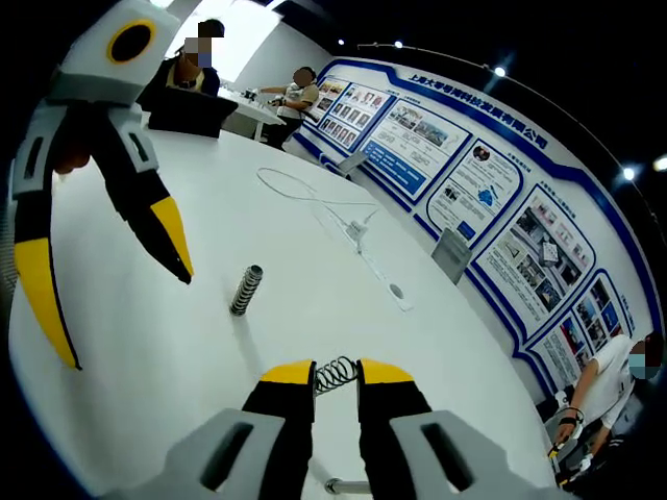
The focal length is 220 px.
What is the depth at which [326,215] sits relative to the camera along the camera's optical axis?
53.2 cm

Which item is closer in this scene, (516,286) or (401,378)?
(401,378)

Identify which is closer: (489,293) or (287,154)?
(287,154)

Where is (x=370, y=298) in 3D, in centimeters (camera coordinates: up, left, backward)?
(-7.0, -5.6, -36.8)

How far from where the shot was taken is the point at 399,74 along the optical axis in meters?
2.283

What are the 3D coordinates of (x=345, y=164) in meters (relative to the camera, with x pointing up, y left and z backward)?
(1.196, -0.103, -2.627)

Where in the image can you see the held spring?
[336,371]

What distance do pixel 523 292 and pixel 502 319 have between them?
0.322 m

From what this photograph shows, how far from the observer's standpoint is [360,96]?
2.770 metres

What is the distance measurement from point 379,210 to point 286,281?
0.815m

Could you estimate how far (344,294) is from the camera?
0.330m

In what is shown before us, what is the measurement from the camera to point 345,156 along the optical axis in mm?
2945

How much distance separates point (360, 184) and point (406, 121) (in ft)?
3.507

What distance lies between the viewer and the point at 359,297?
347 mm

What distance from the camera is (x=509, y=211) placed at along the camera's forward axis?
1542 mm

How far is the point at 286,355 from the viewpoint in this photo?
0.191 metres

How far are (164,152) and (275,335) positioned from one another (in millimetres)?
408

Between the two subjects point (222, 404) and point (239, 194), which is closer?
point (222, 404)
